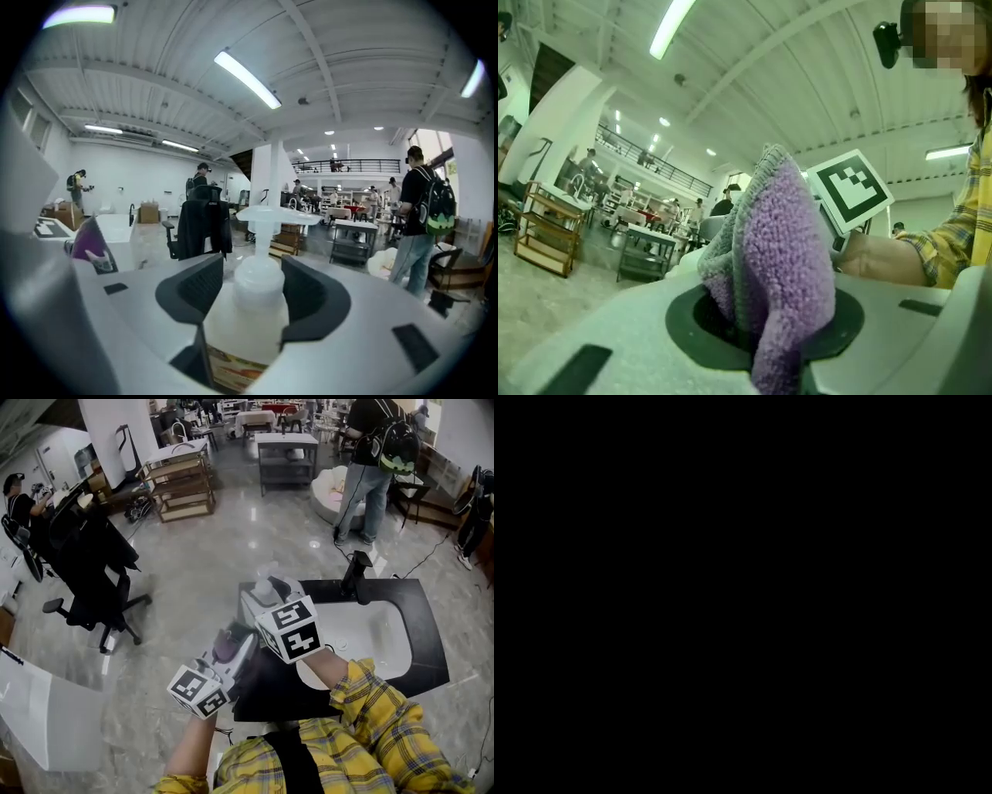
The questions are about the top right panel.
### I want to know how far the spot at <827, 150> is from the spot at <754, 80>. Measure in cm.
175.9 cm

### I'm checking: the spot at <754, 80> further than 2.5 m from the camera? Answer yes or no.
No

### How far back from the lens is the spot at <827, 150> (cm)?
243.9 cm

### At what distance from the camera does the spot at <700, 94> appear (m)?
2.088 m

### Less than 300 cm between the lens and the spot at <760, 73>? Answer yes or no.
Yes

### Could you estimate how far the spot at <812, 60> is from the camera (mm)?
1177 mm

